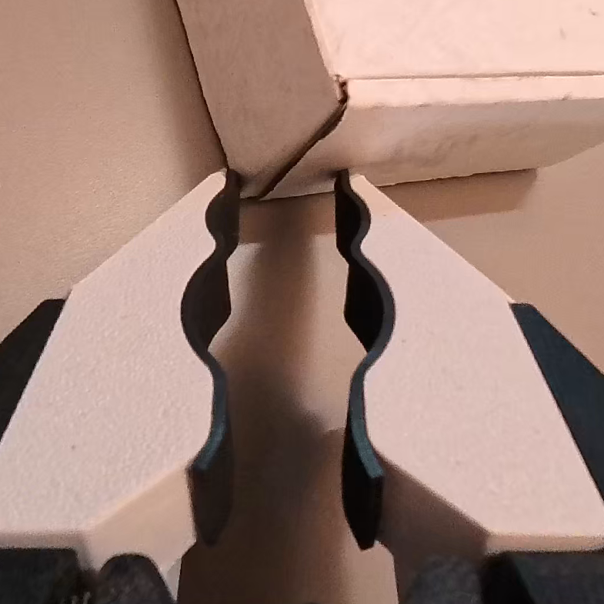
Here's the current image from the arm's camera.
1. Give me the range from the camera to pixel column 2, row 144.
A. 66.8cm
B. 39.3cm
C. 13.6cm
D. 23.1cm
C. 13.6cm
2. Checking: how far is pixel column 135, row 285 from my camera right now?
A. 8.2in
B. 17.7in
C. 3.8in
C. 3.8in
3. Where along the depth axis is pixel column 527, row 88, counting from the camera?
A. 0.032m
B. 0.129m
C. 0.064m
B. 0.129m
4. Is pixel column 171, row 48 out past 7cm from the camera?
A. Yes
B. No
A. Yes
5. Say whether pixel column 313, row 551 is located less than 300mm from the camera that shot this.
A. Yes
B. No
A. Yes
